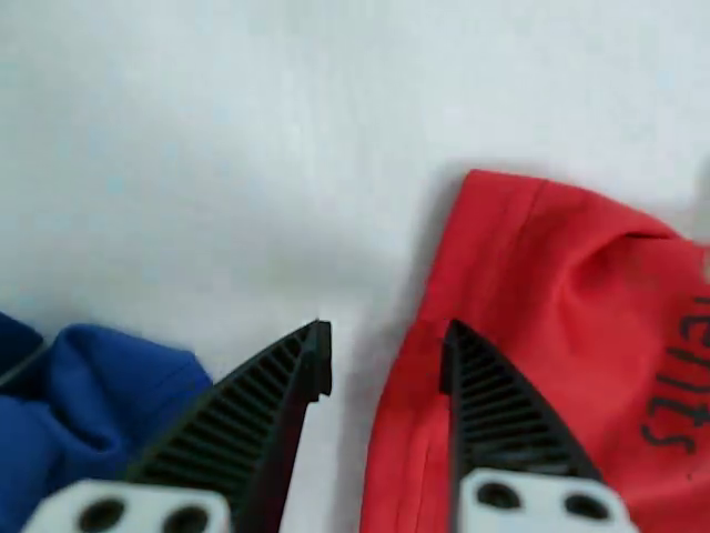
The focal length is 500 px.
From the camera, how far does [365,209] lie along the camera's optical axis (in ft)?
0.426

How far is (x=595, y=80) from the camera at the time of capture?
11.8 cm

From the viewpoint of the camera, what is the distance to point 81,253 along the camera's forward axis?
13.8cm

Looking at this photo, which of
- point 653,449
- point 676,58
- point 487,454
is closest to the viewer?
point 487,454

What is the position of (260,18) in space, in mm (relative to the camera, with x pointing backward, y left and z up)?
(-117, 22, 58)

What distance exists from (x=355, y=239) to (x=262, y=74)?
0.152 feet

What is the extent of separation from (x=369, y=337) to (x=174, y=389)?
2.22 inches

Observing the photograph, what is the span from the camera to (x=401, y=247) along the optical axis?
0.435 ft

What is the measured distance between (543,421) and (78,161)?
0.125m

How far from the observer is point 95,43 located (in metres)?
0.121

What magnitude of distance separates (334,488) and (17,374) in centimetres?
9.8

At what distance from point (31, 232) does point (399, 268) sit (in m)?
0.100

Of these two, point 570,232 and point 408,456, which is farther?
point 408,456

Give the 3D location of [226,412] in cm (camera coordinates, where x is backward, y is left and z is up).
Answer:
(-9.8, 2.5, -2.8)

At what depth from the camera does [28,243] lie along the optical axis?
5.41 inches

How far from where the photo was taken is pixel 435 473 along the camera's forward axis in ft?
0.479

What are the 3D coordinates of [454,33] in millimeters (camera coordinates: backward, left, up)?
(-116, -23, 54)

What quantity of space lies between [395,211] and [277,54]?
0.155 ft

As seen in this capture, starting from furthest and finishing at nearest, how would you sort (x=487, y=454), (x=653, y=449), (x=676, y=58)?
(x=653, y=449), (x=676, y=58), (x=487, y=454)

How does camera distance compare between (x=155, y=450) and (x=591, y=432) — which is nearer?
(x=155, y=450)

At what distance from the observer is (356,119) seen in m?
0.123

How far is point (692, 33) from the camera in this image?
11.4 cm

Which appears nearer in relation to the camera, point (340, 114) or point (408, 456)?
point (340, 114)
